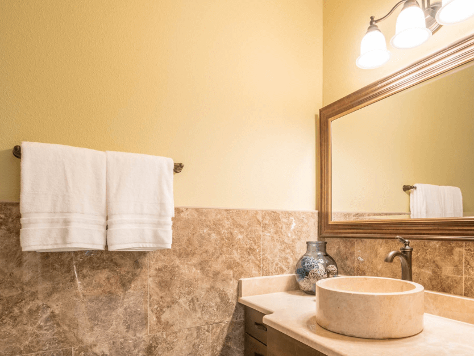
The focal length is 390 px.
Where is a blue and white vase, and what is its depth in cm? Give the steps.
Pixel: (314, 267)
Opposite edges: (304, 291), (324, 241)
Size in pixels = sqrt((324 - 304)^2 + (291 - 241)^2) = 54 px
Actual size ≈ 25.4 cm
Depth = focal length * actual size / size in pixels = 390 * 25.4 / 54 = 183.4 cm
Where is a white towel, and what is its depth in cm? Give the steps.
Pixel: (62, 198)
Opposite edges: (57, 145), (67, 250)
Size in pixels = sqrt((67 - 57)^2 + (250 - 145)^2) = 105 px
Actual size ≈ 37.5 cm
Depth = focal length * actual size / size in pixels = 390 * 37.5 / 105 = 139.3 cm
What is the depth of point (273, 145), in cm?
206.4
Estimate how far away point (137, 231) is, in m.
1.52
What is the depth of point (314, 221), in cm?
216.3
